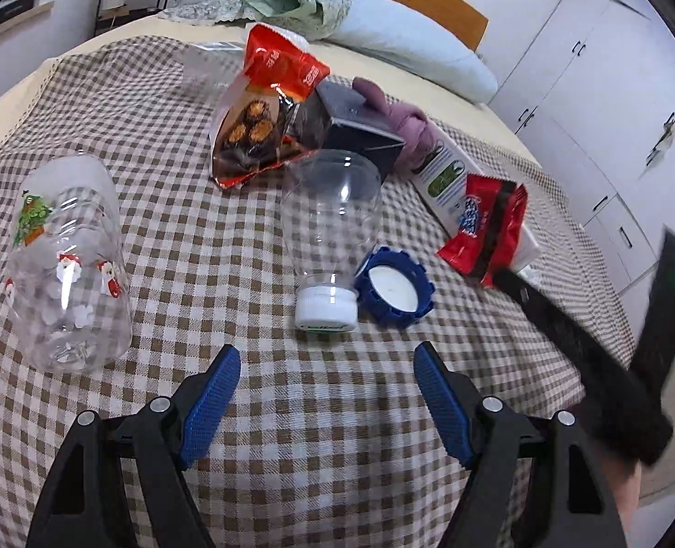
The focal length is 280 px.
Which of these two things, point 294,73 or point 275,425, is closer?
point 275,425

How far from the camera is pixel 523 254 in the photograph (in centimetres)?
22.3

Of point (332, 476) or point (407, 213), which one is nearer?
point (332, 476)

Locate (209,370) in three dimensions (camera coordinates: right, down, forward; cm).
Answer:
(-4.5, 3.4, 8.9)

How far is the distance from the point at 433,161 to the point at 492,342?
194mm

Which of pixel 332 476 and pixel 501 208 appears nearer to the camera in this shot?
pixel 332 476

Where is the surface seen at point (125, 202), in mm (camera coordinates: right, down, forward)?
(-139, -48, 146)

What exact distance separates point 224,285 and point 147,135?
0.165m

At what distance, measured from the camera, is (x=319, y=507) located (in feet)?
0.326

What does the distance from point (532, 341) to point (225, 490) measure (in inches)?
12.06

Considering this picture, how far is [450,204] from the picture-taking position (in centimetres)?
27.1

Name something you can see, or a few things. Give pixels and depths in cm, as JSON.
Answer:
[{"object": "checked bedspread", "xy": [320, 472], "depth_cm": 11.0}, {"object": "blue lid", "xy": [396, 290], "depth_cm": 18.2}, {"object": "red snack bag", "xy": [265, 113], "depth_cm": 18.3}, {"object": "dark box", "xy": [357, 127], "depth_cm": 17.9}, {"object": "red wrapper", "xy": [486, 228], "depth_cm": 22.6}, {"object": "white cap", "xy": [327, 308], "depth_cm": 13.7}]

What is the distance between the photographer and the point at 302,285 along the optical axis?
0.484 feet

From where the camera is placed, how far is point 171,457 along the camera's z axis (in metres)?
0.050

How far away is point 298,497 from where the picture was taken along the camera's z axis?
0.099m

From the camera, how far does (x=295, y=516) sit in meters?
0.093

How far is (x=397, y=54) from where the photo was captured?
2.716 ft

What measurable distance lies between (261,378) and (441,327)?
13.2 cm
